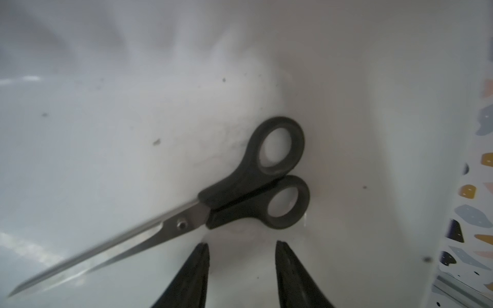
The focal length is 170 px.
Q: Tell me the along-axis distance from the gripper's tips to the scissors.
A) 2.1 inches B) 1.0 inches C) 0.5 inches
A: C
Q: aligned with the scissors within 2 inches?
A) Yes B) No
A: A
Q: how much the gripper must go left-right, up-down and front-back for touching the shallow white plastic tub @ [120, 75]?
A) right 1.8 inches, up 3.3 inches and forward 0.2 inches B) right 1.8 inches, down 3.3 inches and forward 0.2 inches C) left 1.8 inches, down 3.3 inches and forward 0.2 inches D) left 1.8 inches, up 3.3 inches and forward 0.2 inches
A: D
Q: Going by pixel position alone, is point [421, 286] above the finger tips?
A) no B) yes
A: A
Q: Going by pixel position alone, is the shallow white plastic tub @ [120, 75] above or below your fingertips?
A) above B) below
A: A
